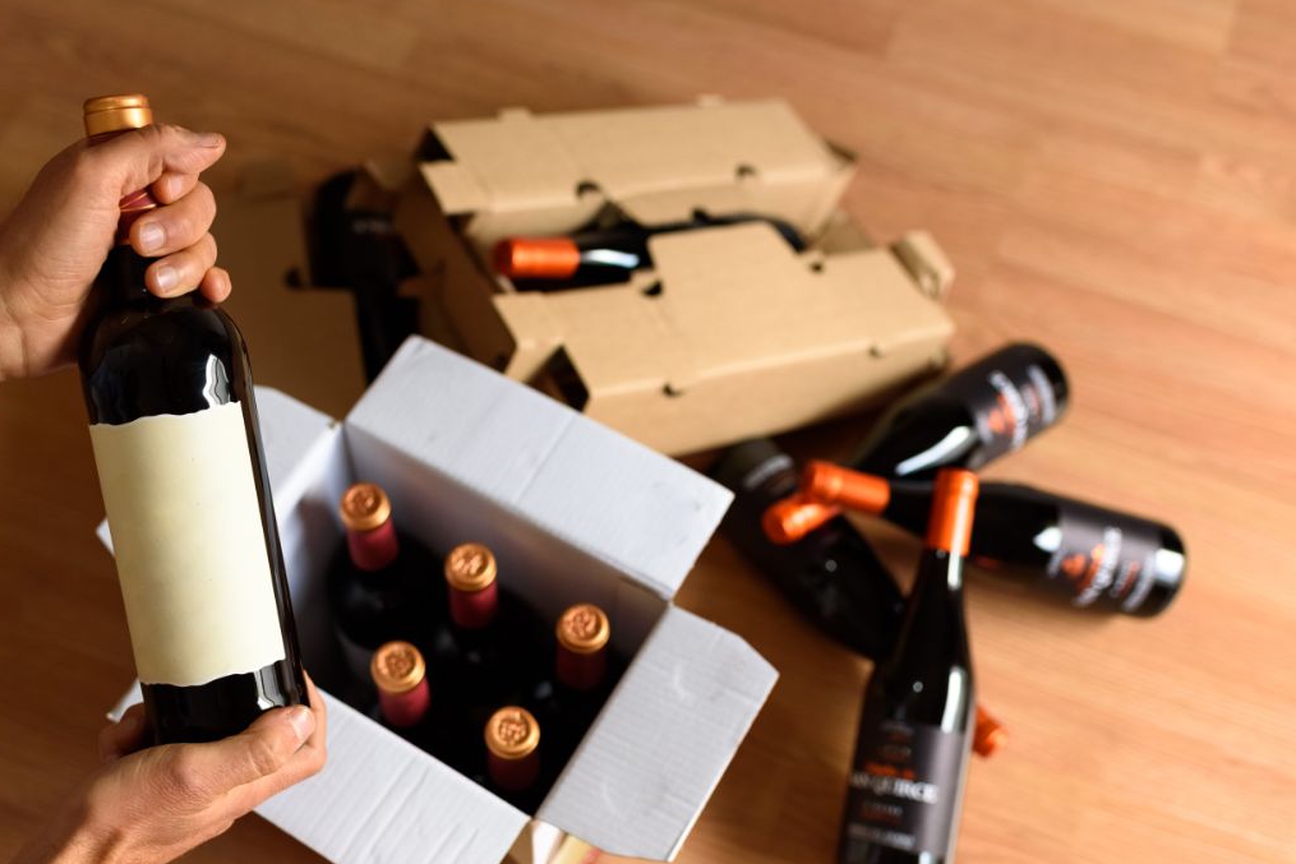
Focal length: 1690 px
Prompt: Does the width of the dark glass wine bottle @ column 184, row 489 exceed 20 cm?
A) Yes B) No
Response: B

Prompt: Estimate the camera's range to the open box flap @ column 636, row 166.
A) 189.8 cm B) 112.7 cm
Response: B

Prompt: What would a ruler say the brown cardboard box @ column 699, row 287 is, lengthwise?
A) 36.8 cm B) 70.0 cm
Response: A

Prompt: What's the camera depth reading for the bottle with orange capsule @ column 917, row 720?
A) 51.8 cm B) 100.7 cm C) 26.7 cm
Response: B

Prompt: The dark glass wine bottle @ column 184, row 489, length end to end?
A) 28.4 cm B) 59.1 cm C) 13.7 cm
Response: A

